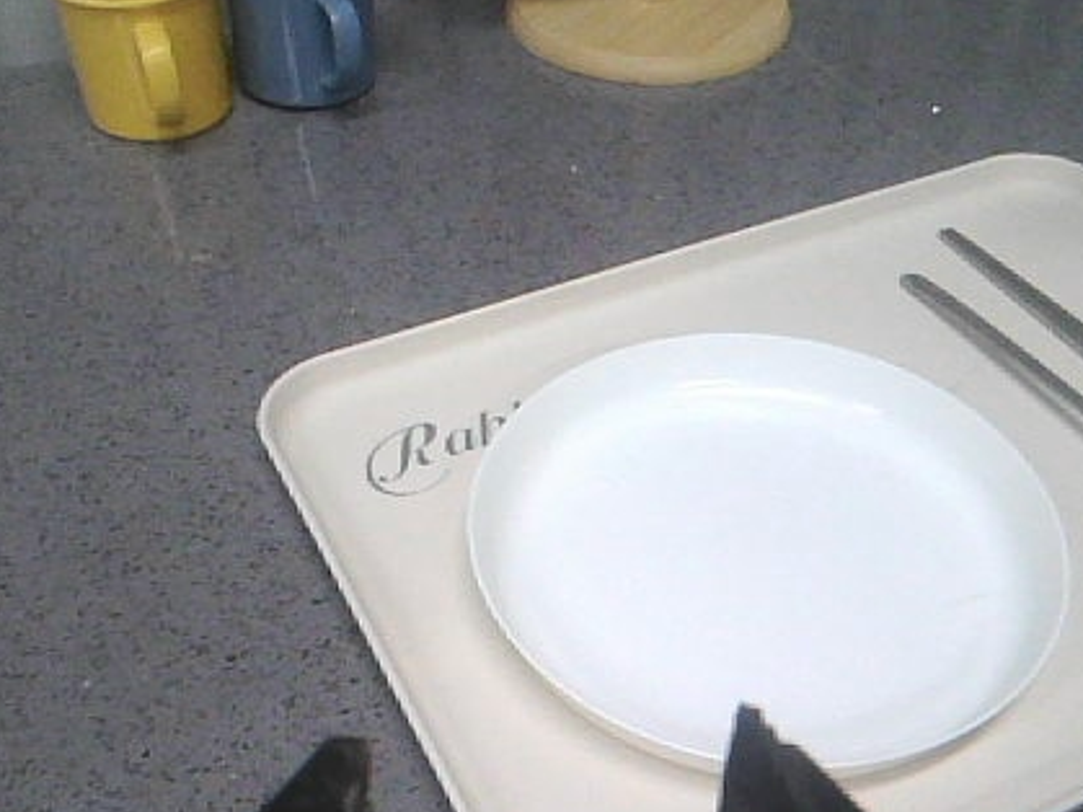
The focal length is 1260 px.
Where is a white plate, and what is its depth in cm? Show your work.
Location: (714, 523)
Edges: (471, 545), (1065, 557)
Size in the image = sqrt((1065 - 471)**2 + (557 - 545)**2) = 594 px
Actual size ~ 18.3 cm
Distance = focal length * actual size / size in the image = 1260 * 18.3 / 594 = 38.8 cm
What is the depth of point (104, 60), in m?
0.548
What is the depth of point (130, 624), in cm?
38.6
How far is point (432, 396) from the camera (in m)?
0.456
